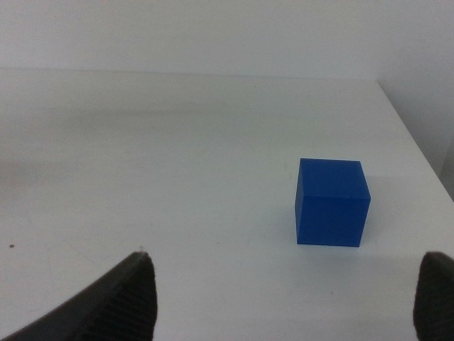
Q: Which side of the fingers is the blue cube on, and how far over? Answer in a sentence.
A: My estimate is 43 mm right.
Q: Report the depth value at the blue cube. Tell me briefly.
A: About 304 mm from the camera.
